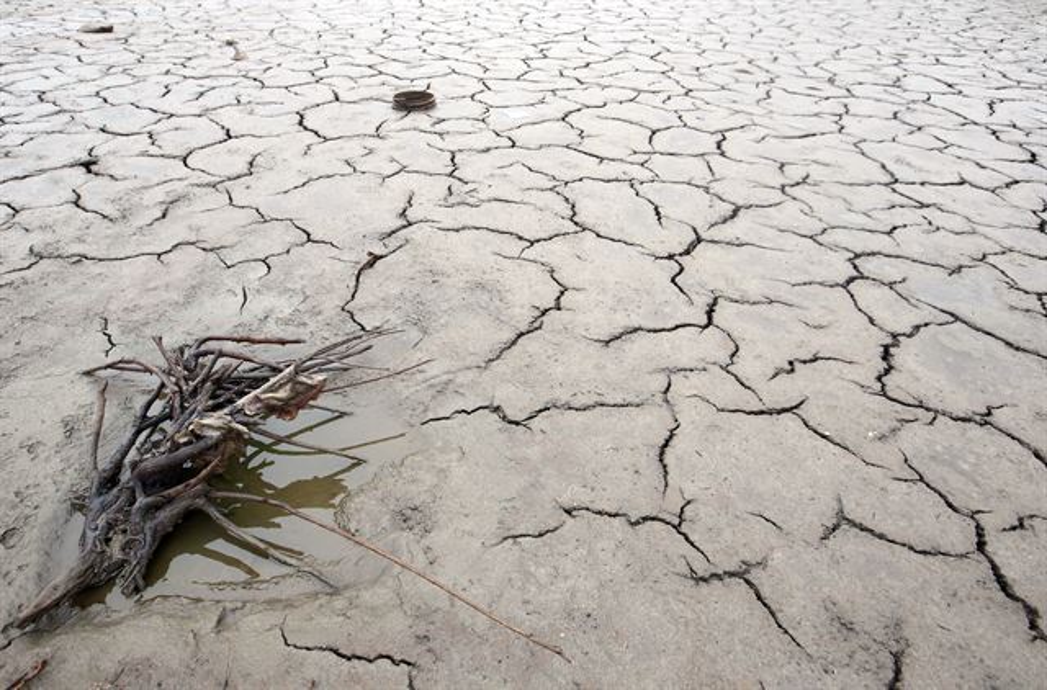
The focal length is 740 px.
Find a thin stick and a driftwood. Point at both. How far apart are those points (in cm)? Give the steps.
Thin stick: at (391, 560), depth: about 195.4 cm
Driftwood: at (197, 455), depth: about 209.6 cm
Difference across the image: about 62.8 cm
Depth difference = 209.6 - 195.4 = 14.2 cm
Total distance = sqrt(difference across the image^2 + depth difference^2) = sqrt(62.8^2 + 14.2^2) = 64.4 cm
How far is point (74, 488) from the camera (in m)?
2.157
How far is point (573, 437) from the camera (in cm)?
237.7
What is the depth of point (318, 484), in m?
2.217
